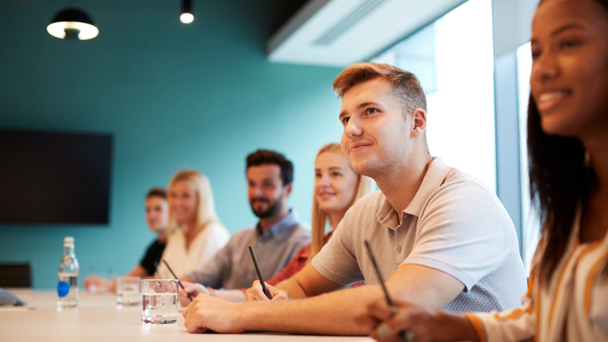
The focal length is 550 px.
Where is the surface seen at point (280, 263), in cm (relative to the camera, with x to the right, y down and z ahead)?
(-12, 48, 286)

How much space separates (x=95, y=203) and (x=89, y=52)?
1.45m

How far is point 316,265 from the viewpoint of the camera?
1756 millimetres

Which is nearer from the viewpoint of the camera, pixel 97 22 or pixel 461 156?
pixel 461 156

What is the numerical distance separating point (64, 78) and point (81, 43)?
0.38 metres

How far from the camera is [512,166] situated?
11.8ft

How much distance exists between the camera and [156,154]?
538cm

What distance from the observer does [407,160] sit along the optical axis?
1.56 metres

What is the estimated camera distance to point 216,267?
10.4 ft

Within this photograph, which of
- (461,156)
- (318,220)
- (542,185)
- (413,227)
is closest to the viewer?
(542,185)

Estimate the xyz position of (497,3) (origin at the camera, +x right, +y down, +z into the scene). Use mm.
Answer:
(1290, -1118, 3637)

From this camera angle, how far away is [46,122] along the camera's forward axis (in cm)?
508

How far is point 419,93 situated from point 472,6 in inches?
112

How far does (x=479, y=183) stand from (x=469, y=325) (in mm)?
562

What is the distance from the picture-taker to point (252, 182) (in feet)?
10.5

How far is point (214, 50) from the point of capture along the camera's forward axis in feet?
18.4

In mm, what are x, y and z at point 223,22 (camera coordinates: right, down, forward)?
(-834, -1545, 5668)

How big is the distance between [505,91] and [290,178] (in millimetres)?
1603

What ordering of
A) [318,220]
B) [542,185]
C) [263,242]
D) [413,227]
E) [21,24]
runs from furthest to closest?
1. [21,24]
2. [263,242]
3. [318,220]
4. [413,227]
5. [542,185]

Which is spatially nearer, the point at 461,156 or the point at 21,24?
the point at 461,156

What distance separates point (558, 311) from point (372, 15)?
4.05m

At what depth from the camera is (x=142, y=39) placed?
5.39 m
